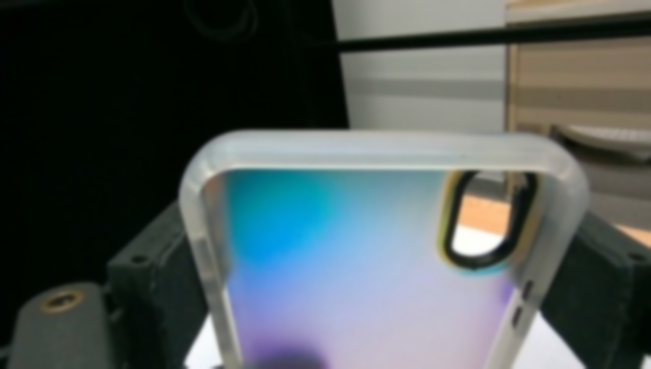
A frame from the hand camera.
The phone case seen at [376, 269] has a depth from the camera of 7.7 cm.
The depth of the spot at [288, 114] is 170.0 cm.
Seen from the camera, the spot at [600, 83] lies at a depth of 115.4 cm.
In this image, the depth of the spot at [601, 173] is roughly 154.9 cm.
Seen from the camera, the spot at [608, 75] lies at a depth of 112.8 cm.
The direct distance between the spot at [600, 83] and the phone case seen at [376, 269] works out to 142.0 cm.
